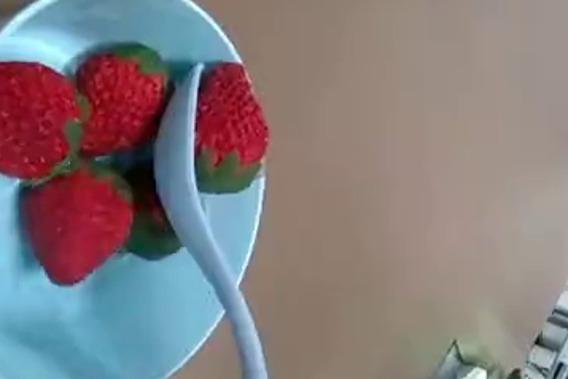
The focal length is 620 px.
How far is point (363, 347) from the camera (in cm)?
44.3
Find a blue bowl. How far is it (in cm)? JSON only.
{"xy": [88, 344], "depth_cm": 20.3}
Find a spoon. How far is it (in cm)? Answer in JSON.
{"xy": [177, 136], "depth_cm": 17.8}
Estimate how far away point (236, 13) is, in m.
0.247
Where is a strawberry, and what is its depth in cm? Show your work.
Pixel: (78, 215)
Edge pixels: (30, 244), (130, 202)
Size in the image = √((130 - 30)² + (244 - 202)²) = 108 px
Real size ≈ 3.2 cm
Distance = focal length · real size / size in the image = 620 · 3.2 / 108 = 18.4 cm
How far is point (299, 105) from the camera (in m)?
0.297
